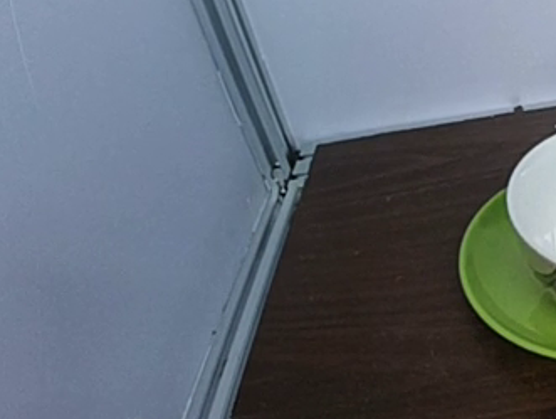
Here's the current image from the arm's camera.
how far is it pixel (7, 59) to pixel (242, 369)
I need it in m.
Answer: 0.207m
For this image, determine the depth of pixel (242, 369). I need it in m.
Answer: 0.316m
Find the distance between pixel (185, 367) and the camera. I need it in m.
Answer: 0.354m
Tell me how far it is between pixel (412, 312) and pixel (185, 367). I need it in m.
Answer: 0.150m
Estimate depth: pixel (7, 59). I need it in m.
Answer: 0.254m
